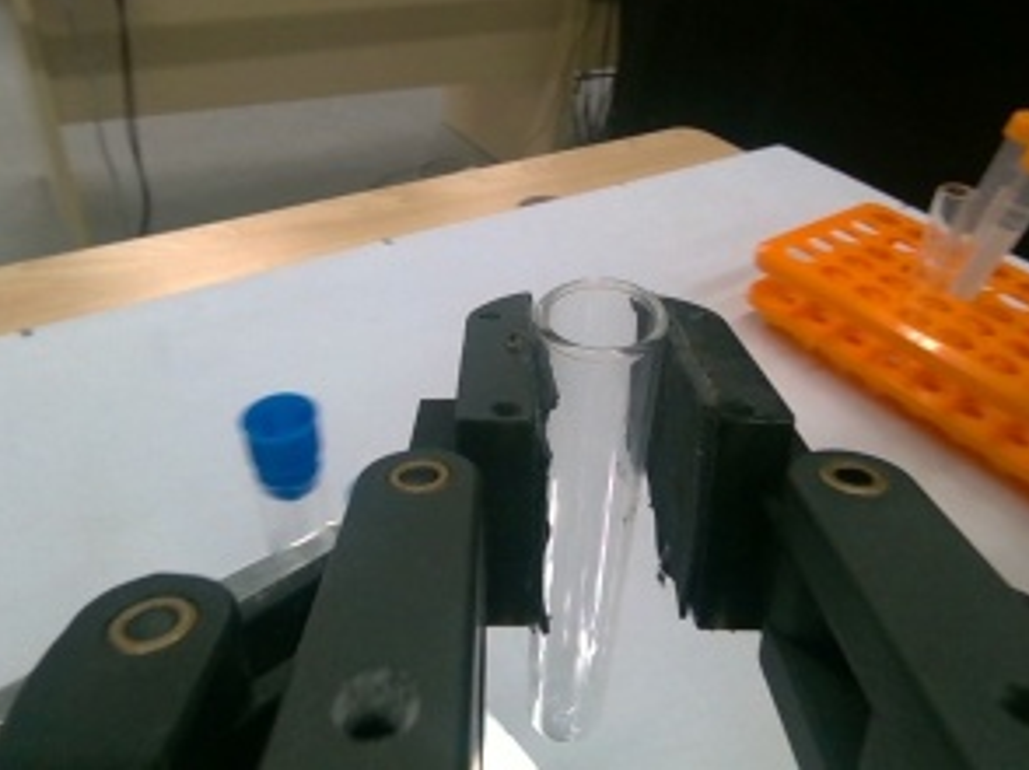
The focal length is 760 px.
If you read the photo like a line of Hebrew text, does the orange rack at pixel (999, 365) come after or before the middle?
before
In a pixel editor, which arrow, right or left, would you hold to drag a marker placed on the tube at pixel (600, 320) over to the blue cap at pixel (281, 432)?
left
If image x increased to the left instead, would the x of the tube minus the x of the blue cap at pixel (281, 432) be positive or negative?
negative
